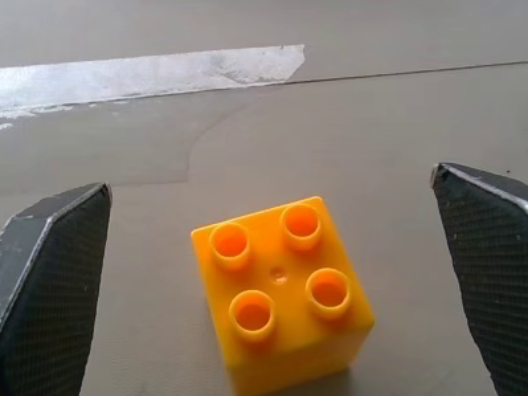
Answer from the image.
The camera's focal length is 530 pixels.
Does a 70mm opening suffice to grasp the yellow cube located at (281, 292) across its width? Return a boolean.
true
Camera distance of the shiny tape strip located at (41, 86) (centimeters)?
about 18.7cm
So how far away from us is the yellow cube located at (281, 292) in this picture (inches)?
about 4.1in
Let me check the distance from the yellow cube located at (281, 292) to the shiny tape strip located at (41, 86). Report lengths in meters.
about 0.126m
